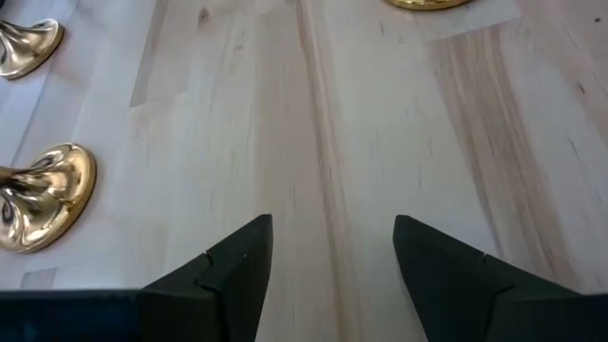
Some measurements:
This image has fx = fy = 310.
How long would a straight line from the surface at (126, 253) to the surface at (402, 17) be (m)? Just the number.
0.178
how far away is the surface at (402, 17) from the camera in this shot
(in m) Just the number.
0.155
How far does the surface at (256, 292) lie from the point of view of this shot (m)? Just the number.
0.084
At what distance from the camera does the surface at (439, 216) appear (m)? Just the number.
0.109
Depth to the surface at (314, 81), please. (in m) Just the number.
0.155
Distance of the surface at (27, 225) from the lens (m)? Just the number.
0.159
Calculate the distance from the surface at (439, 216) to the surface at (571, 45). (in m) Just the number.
0.090
